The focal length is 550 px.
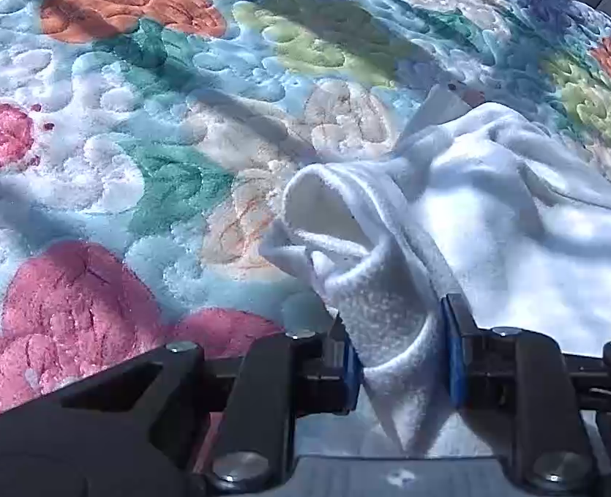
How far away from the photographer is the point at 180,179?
0.793 feet

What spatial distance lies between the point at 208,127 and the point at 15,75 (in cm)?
11.1

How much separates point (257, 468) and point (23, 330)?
151 millimetres

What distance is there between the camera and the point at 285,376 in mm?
91

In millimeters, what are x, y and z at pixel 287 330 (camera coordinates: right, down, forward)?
(-7, 32, 211)

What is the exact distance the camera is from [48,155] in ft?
0.74

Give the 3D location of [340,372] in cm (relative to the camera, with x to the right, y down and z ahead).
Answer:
(0.6, 2.3, 10.2)

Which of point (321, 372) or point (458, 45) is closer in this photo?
point (321, 372)

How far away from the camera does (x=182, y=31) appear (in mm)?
312

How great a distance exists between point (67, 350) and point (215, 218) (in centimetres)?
8.7

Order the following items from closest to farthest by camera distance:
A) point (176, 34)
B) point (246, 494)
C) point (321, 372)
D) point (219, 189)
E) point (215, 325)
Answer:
point (246, 494), point (321, 372), point (215, 325), point (219, 189), point (176, 34)

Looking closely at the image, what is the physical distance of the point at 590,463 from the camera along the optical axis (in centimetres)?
5.9

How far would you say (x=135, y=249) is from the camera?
0.701 ft

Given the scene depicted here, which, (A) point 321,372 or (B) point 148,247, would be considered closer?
(A) point 321,372

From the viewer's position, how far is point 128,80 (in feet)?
0.89

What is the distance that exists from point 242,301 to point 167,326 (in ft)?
0.10

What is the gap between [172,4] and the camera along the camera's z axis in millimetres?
325

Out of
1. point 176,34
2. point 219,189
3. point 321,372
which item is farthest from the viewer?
point 176,34

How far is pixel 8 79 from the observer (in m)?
0.24

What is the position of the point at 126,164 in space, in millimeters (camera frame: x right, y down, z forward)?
(-82, -36, 237)

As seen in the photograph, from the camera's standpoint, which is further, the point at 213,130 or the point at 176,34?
the point at 176,34

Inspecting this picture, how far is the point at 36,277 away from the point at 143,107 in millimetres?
110
